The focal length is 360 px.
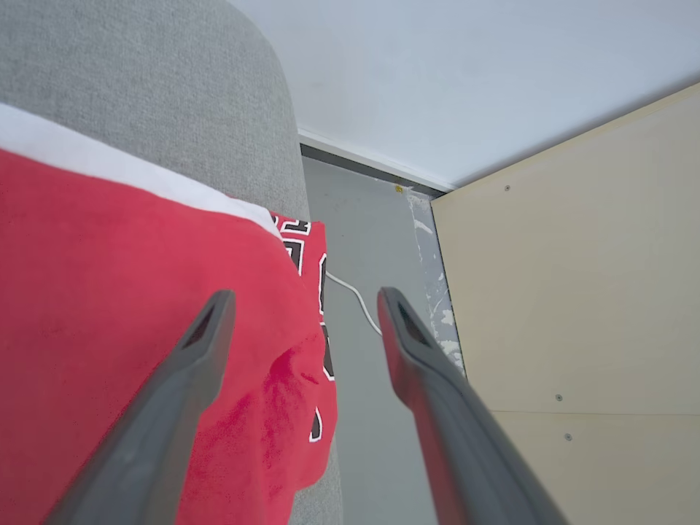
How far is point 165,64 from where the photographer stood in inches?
8.88

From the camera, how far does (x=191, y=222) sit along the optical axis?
162mm

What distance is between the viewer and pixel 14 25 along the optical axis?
0.537 feet

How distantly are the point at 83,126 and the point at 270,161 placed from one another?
0.119 metres

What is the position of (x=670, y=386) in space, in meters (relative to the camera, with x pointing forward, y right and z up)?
(0.615, 0.548, -0.213)

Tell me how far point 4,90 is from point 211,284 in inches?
5.29

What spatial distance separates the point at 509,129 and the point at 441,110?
6.40 inches

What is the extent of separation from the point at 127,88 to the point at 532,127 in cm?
73.5

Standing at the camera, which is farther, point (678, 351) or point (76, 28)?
point (678, 351)

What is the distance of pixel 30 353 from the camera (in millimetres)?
111

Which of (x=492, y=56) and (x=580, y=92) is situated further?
(x=580, y=92)

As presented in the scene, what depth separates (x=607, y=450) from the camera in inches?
25.86

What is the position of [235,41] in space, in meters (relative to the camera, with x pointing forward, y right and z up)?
(0.280, -0.090, 0.174)

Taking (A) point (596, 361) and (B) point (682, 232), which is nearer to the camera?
(B) point (682, 232)

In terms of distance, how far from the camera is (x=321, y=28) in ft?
1.589

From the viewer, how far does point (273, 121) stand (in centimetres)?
28.2

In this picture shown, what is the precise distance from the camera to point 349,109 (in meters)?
0.631
